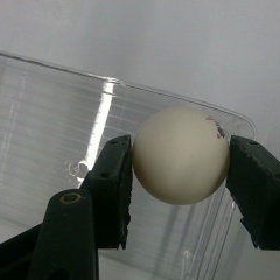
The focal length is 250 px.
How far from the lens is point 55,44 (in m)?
0.252

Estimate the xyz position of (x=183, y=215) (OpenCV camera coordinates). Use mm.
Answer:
(41, 69, 231)

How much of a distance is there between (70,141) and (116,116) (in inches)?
2.04

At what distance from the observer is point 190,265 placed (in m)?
0.233

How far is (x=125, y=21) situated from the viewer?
9.26 inches

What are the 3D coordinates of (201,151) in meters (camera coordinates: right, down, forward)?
(0.020, 0.004, 0.080)

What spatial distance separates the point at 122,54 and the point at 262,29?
12.5cm

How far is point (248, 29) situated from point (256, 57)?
25 millimetres

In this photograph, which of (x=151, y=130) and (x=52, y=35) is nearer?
(x=151, y=130)

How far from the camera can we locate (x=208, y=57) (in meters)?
0.221

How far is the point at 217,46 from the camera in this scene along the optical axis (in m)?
0.219

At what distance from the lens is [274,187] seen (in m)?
0.065

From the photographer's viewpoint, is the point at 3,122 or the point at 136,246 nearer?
the point at 136,246

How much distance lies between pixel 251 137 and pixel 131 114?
0.110 m

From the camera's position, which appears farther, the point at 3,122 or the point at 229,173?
the point at 3,122

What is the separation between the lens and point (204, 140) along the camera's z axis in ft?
0.270

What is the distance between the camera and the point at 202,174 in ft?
0.263
